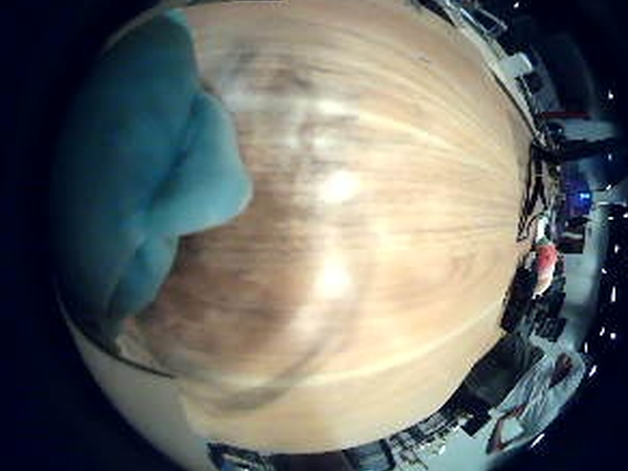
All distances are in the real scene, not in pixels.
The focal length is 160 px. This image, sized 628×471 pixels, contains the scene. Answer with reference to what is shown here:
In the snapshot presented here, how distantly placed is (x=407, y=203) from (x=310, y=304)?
0.072m

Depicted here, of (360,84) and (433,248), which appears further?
(433,248)

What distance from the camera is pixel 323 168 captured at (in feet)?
0.220

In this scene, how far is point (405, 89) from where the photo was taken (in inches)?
2.43

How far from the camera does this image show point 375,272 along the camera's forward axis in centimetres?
7.9

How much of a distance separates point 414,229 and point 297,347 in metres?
0.092

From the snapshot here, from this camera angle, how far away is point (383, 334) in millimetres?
88

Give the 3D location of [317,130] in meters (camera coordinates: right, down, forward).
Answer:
(0.000, -0.047, 0.063)

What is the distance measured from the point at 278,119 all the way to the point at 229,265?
0.229 ft

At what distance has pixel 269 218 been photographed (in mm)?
69

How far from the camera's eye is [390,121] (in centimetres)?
6.5

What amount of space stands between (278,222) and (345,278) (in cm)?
4.1

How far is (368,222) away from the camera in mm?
74

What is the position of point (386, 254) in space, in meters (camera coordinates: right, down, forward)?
(0.037, 0.011, 0.078)

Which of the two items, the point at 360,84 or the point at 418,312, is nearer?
the point at 360,84

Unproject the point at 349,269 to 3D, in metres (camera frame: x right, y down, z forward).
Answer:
(0.017, 0.017, 0.077)

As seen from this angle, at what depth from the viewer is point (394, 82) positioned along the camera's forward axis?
0.060 metres

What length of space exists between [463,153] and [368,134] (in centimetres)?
8.0

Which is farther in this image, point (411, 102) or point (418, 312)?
point (418, 312)

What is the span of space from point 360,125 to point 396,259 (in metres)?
0.072

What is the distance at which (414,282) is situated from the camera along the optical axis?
3.30 inches
